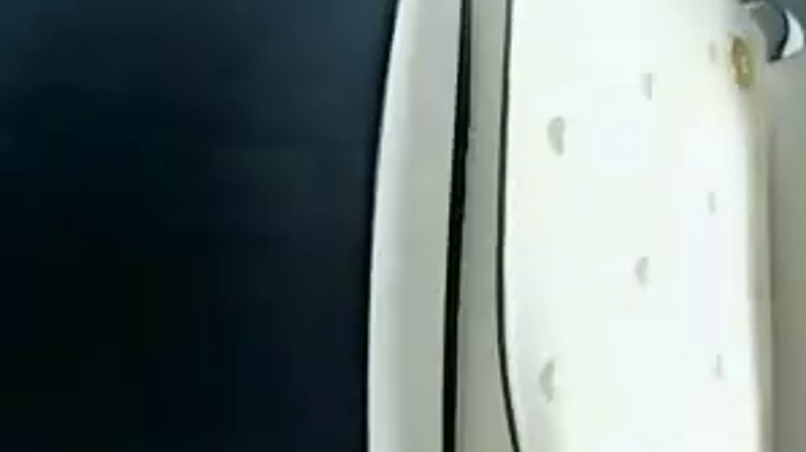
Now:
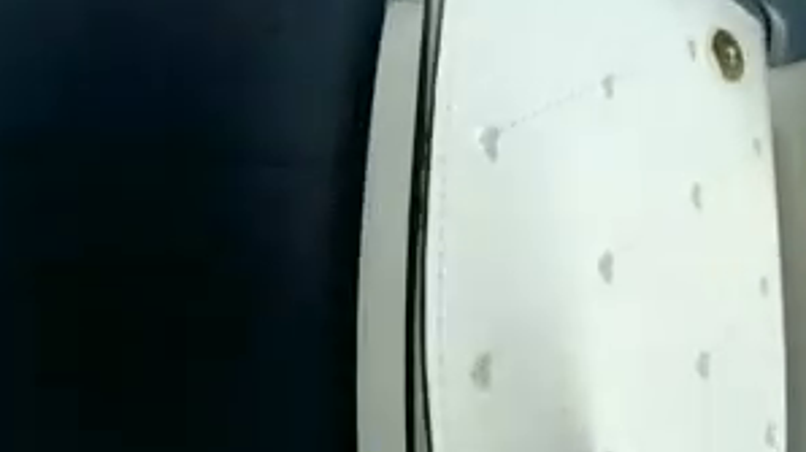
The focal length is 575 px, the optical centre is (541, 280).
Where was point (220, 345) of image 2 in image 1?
[216, 347]
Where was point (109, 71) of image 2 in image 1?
[105, 42]
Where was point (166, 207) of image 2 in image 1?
[161, 191]
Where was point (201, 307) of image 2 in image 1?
[196, 304]
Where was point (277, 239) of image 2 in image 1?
[282, 232]
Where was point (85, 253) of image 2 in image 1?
[69, 239]
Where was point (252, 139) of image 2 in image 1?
[259, 122]
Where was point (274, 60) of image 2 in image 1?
[285, 39]
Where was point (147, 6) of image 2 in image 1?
out of view
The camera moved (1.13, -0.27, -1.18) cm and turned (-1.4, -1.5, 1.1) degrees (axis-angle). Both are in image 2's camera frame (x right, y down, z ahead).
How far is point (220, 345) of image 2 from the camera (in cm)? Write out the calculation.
Same point in image 1: (216, 347)
Lens distortion: too large to triangulate
Depth by eye ≈ 13.3 cm
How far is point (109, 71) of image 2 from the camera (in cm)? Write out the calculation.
Same point in image 1: (105, 42)
Lens distortion: too large to triangulate
Depth by eye ≈ 11.6 cm
